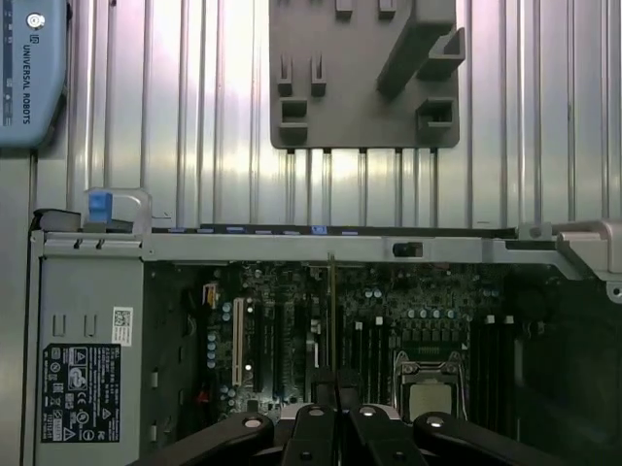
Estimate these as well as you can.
Is the separation between pixel column 456, row 329 and the camera under 20 centimetres?
[A] Yes [B] No
[B] No
What distance is pixel column 278, row 243 from the camera at?
[A] 94.5 centimetres [B] 60.5 centimetres [C] 38.8 centimetres [D] 24.8 centimetres
[D] 24.8 centimetres
Measure pixel column 519, row 90 to pixel column 57, row 137, straight line.
[A] 117.2 centimetres [B] 77.7 centimetres [C] 176.9 centimetres [D] 51.5 centimetres
[D] 51.5 centimetres
Less than 70 centimetres from the camera: is that where pixel column 19, row 295 is?
[A] Yes [B] No
[A] Yes
Give me the depth of pixel column 519, row 90.
[A] 20.4 centimetres [B] 29.7 centimetres [C] 14.0 centimetres [D] 43.3 centimetres
[D] 43.3 centimetres
Tell me which of pixel column 138, row 266 and pixel column 155, row 97 is more distant from the lens.
[A] pixel column 155, row 97 [B] pixel column 138, row 266
[A] pixel column 155, row 97
distance from pixel column 19, row 295 to pixel column 278, row 243?
[A] 7.2 centimetres [B] 3.3 centimetres [C] 33.1 centimetres [D] 15.4 centimetres
[C] 33.1 centimetres
